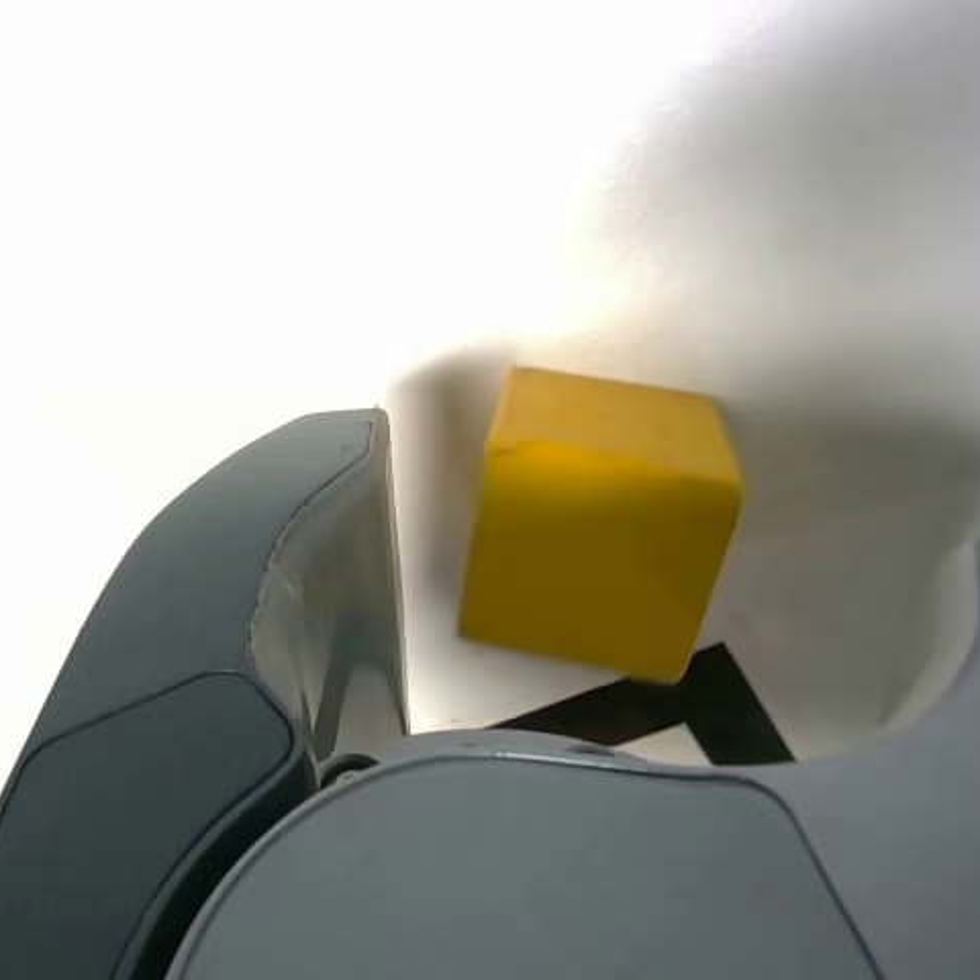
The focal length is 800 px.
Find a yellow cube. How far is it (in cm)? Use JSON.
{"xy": [601, 523], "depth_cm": 12.5}
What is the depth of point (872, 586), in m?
0.16
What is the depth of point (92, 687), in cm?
7.5
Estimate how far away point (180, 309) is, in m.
0.17
